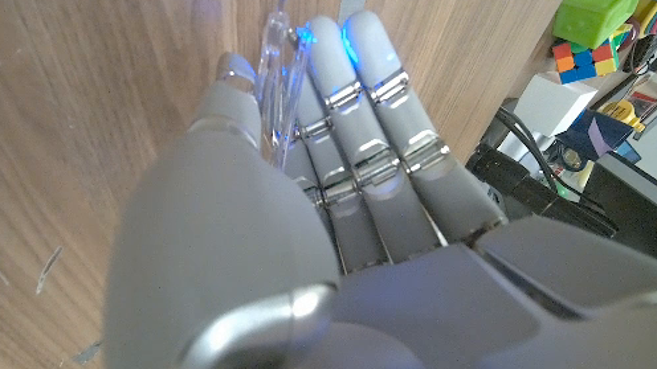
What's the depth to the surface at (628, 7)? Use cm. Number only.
39.8
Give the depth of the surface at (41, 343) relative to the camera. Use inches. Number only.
7.2
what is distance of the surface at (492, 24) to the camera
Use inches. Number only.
10.9
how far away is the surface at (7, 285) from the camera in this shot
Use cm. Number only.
14.6
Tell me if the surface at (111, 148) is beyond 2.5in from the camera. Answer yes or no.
yes
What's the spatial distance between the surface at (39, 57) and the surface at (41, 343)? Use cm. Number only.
19.2
